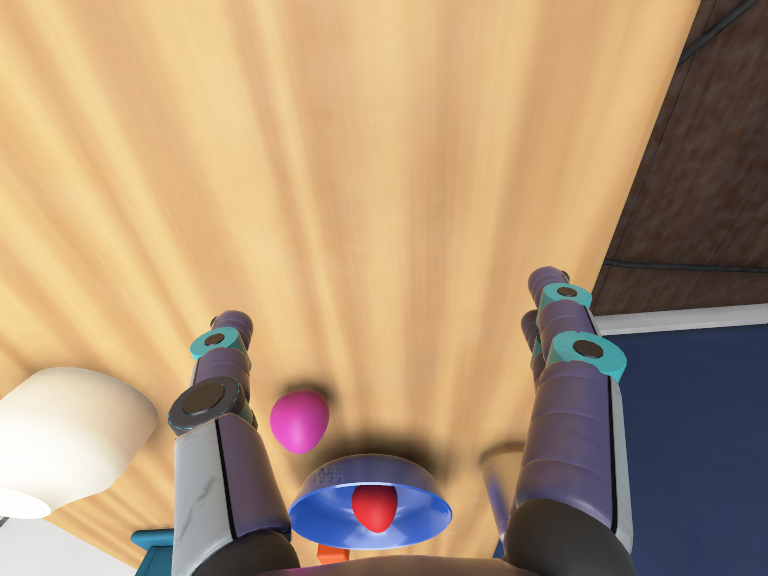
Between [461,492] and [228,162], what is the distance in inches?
18.19

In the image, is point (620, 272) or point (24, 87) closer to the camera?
point (24, 87)

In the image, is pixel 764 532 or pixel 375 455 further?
pixel 764 532

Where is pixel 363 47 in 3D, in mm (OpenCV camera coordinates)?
(-10, -114, 134)

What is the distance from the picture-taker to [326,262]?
0.639 feet

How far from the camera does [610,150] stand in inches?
6.29

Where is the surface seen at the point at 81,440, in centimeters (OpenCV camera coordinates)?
(-23.3, 11.7, 21.8)

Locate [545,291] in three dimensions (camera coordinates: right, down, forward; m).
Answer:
(0.052, 0.001, 0.092)

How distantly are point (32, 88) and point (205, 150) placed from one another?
0.264 feet

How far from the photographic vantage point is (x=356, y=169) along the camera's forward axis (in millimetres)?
163

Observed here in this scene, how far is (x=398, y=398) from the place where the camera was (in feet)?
0.91

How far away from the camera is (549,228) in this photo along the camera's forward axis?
184 mm

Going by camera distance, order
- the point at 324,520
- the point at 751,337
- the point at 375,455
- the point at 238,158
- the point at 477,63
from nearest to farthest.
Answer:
the point at 477,63 → the point at 238,158 → the point at 375,455 → the point at 324,520 → the point at 751,337

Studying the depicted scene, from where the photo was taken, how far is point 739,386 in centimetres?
96.2

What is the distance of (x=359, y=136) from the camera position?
0.505 feet

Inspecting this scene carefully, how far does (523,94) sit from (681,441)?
119.2cm

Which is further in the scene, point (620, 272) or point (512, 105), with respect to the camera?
point (620, 272)

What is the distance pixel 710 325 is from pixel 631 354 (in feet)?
1.32

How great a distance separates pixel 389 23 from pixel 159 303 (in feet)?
0.76

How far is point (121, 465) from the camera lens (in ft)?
0.80

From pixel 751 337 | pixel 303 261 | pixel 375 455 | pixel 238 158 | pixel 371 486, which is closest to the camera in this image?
pixel 238 158

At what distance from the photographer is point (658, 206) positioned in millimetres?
993

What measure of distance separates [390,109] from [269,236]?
0.10 m
